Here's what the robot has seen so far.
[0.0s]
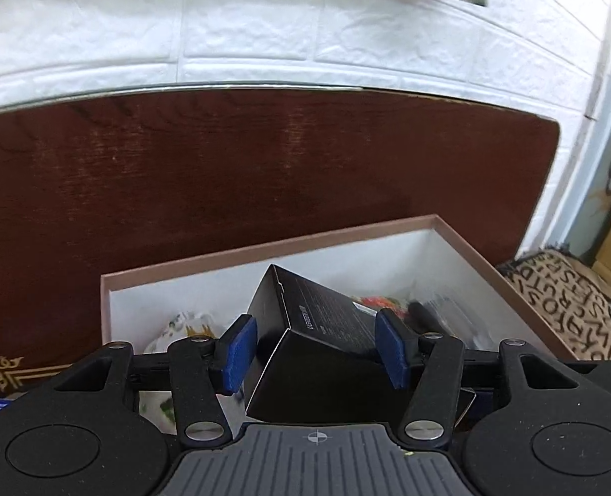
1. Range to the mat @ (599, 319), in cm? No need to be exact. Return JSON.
{"answer_cm": 43}
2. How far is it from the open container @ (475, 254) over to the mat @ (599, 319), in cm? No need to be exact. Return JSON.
{"answer_cm": 33}
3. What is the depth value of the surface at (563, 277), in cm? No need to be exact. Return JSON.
{"answer_cm": 51}
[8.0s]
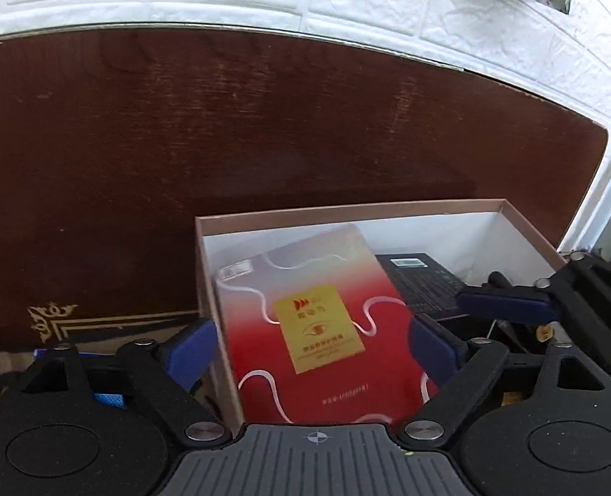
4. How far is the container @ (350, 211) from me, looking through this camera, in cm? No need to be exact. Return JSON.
{"answer_cm": 28}
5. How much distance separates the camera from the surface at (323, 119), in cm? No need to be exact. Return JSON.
{"answer_cm": 24}
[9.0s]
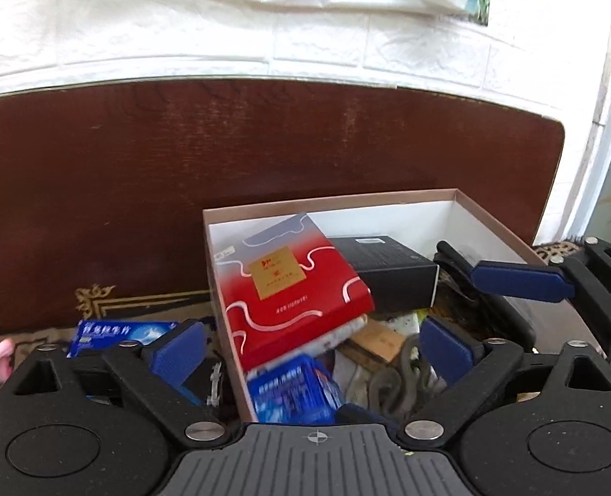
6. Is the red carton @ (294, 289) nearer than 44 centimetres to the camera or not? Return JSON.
{"answer": true}
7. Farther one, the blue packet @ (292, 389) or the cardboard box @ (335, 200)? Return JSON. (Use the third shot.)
{"answer": "cardboard box"}
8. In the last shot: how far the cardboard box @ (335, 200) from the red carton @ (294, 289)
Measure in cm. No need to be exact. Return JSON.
{"answer_cm": 14}
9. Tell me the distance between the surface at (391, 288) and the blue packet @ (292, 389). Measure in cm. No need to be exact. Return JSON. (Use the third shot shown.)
{"answer_cm": 13}
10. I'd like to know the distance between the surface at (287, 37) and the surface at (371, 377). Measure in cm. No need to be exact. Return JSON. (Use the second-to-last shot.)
{"answer_cm": 20}
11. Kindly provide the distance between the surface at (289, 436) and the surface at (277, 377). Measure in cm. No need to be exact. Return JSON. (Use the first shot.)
{"answer_cm": 7}
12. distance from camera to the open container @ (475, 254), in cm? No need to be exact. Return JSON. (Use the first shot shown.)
{"answer_cm": 31}
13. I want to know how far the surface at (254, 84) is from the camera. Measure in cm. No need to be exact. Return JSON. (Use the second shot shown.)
{"answer_cm": 21}
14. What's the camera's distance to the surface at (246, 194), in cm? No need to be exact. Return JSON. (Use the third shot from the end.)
{"answer_cm": 27}
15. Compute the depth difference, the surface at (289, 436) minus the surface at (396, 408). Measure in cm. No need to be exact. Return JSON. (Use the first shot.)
{"answer_cm": -7}
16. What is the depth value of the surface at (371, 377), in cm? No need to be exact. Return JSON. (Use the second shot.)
{"answer_cm": 17}
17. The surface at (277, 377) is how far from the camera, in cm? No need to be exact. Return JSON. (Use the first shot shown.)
{"answer_cm": 12}
